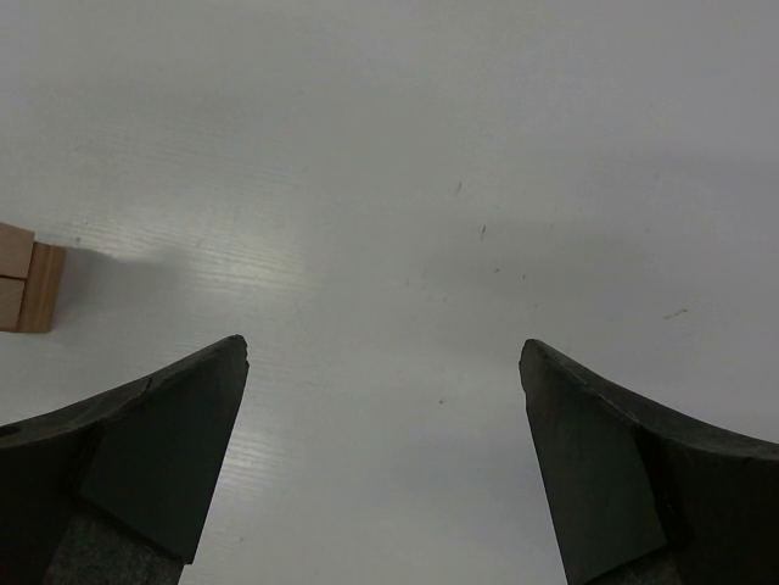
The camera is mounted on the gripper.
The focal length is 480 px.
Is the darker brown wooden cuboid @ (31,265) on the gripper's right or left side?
left
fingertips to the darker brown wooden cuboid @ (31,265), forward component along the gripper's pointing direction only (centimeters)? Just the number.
12.2
